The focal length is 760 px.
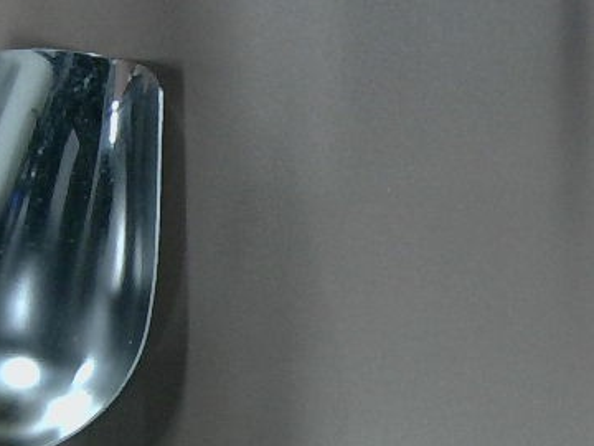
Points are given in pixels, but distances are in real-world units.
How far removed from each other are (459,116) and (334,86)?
4.9 centimetres

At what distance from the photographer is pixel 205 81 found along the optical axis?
0.298 m

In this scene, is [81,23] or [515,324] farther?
[81,23]

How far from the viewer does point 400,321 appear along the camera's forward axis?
0.285 metres

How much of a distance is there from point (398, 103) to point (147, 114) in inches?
3.62

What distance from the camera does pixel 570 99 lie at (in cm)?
27.7

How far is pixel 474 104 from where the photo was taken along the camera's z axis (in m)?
0.283

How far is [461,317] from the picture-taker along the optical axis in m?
0.281

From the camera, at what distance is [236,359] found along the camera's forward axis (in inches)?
11.54

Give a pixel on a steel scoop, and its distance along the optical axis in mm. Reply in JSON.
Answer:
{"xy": [17, 268], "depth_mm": 270}

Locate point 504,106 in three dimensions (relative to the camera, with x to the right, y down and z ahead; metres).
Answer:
(0.077, -0.044, 0.281)

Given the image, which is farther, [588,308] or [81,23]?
[81,23]

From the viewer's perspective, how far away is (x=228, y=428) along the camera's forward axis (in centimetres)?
29.3

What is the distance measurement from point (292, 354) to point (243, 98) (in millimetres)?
99

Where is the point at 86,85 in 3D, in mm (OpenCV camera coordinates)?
(-75, -49, 288)

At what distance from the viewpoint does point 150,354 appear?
0.977ft
